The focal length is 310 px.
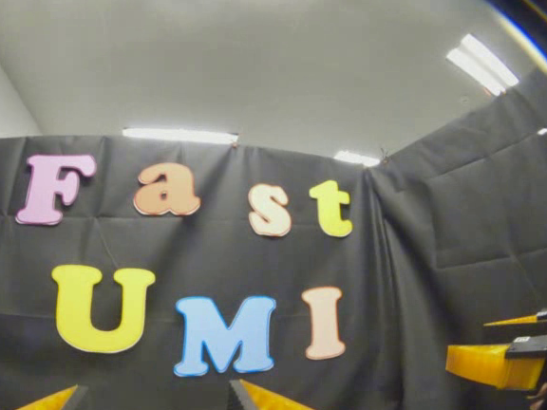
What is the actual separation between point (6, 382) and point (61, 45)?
281.7cm

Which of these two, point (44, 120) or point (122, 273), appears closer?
point (122, 273)

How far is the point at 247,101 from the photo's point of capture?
2.977m

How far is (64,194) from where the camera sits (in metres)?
0.960

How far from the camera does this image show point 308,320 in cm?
108.1

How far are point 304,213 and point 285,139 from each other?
243.1 centimetres

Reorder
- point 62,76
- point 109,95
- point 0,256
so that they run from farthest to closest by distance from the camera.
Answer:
1. point 109,95
2. point 62,76
3. point 0,256

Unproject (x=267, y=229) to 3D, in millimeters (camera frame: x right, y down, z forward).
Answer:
(-24, 106, 1192)

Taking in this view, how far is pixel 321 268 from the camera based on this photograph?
120.7cm

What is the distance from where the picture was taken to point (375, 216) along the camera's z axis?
4.519 ft

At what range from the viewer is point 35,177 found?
0.941 m

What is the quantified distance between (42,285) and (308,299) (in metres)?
0.978

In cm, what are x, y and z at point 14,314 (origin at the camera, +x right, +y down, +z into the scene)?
(-83.4, 40.4, 66.4)

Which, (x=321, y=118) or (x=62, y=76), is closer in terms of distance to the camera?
(x=62, y=76)

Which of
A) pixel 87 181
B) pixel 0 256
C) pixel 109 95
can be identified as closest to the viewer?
pixel 0 256

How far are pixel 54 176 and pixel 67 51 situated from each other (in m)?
1.905

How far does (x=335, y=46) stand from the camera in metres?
2.369

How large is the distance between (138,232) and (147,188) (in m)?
0.220

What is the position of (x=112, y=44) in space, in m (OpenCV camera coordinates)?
(-1.165, -1.654, 2.015)

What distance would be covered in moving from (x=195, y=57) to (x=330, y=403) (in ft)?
9.464

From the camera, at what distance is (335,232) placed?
4.303ft

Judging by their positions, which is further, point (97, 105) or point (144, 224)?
point (97, 105)

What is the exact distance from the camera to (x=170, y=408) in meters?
0.763
